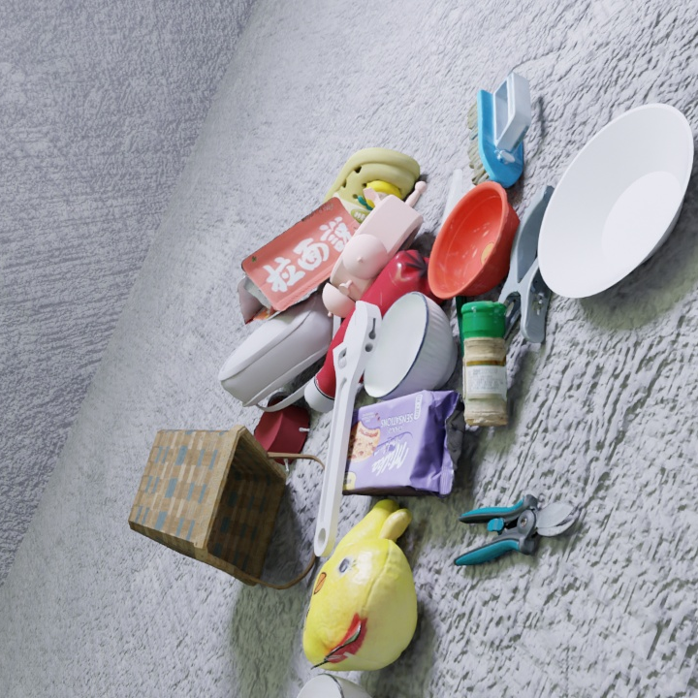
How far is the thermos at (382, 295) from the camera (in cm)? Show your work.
Edges: (427, 265), (304, 394)
Actual size across the view ≈ 20.7 cm
Size in pixels = sqrt((427 - 304)^2 + (394 - 265)^2) = 178 px
Focal length ≈ 890 px
Distance from the camera = focal length * actual size / size in pixels = 890 * 20.7 / 178 = 103.5 cm
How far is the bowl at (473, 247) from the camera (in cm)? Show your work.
Edges: (487, 181), (462, 296)
Actual size across the view ≈ 12.1 cm
Size in pixels = sqrt((487 - 462)^2 + (296 - 181)^2) = 118 px
Distance from the camera = focal length * actual size / size in pixels = 890 * 12.1 / 118 = 91.3 cm
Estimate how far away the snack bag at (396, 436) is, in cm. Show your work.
Edges: (350, 443), (462, 443)
Actual size across the view ≈ 11.1 cm
Size in pixels = 462 - 350 = 112 px
Distance from the camera = focal length * actual size / size in pixels = 890 * 11.1 / 112 = 88.2 cm
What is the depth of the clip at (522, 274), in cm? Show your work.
Edges: (548, 186), (525, 339)
Actual size across the view ≈ 14.9 cm
Size in pixels = sqrt((548 - 525)^2 + (339 - 186)^2) = 155 px
Distance from the camera = focal length * actual size / size in pixels = 890 * 14.9 / 155 = 85.6 cm
